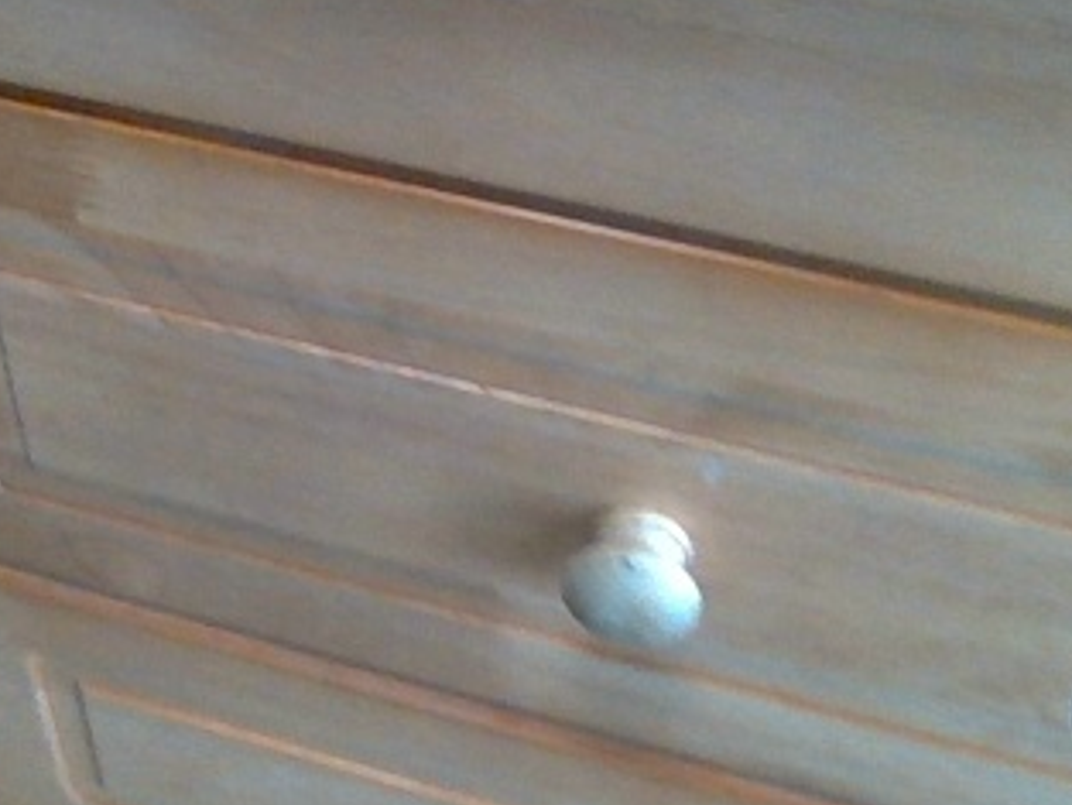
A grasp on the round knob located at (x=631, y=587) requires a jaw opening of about 2.3 cm.
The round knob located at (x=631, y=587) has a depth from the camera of 24.4 cm.
